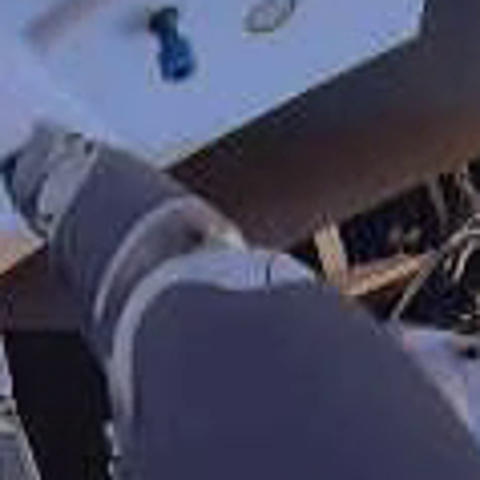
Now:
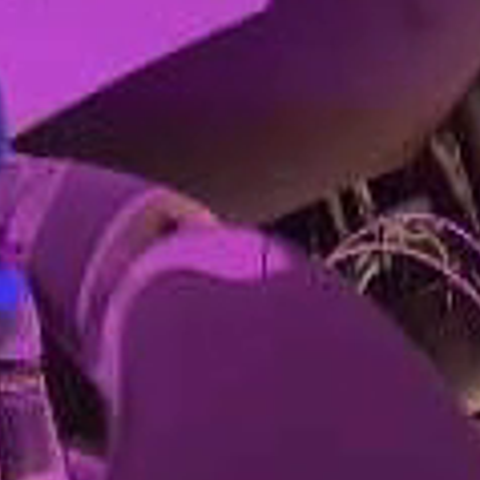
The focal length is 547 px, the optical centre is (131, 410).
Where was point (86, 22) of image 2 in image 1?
[299, 57]
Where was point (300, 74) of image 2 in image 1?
[432, 81]
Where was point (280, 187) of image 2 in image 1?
[400, 176]
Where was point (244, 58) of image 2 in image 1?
[393, 73]
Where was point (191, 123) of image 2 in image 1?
[346, 123]
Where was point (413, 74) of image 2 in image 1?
out of view
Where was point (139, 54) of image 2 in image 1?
[325, 76]
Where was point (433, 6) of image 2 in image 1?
out of view
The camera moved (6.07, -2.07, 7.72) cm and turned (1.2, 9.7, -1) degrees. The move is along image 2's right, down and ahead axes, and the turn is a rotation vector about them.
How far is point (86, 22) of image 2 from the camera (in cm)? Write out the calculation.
Same point in image 1: (299, 57)
Lens distortion: too large to triangulate
Depth by eye ~ 18.4 cm
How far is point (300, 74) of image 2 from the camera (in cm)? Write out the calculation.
Same point in image 1: (432, 81)
Lens distortion: too large to triangulate
Depth by eye ~ 29.1 cm
